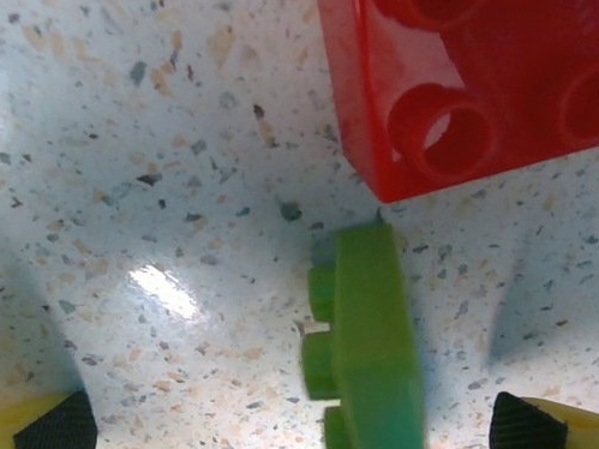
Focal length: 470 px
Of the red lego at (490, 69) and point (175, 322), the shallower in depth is the red lego at (490, 69).
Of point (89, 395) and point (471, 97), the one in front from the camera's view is point (471, 97).
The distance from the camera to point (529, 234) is 9 centimetres.
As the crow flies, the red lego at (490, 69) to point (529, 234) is 5 centimetres.
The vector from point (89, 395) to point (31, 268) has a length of 3 centimetres.
